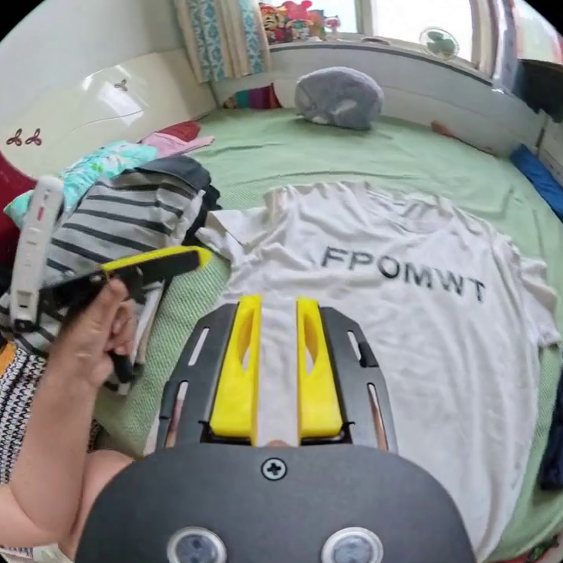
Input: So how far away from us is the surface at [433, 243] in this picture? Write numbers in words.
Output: Three hundred nineteen millimetres.
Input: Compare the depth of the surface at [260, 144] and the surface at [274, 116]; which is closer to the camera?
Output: The surface at [260, 144].
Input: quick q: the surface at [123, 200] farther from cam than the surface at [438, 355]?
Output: Yes.
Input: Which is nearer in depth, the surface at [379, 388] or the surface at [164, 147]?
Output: The surface at [379, 388].
